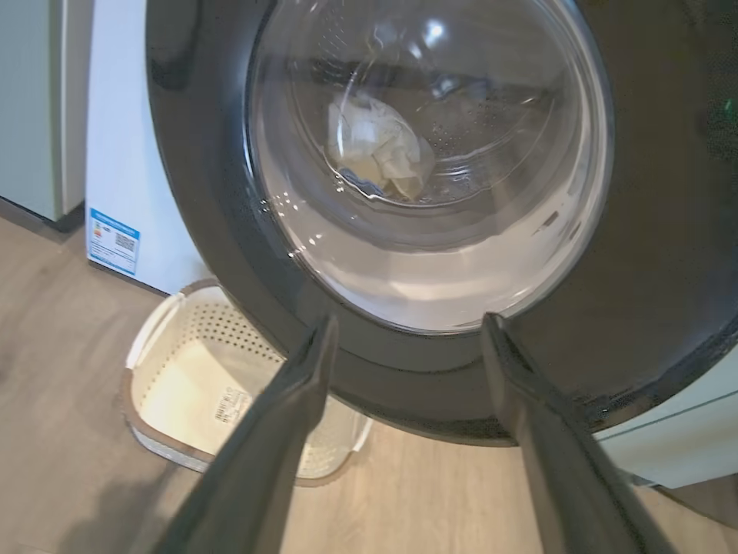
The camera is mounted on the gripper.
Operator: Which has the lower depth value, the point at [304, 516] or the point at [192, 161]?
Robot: the point at [192, 161]
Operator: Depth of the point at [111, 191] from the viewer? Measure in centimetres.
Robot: ~47.8 centimetres
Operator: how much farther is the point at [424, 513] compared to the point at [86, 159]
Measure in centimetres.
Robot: ~16.4 centimetres
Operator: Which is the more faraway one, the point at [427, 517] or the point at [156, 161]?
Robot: the point at [427, 517]
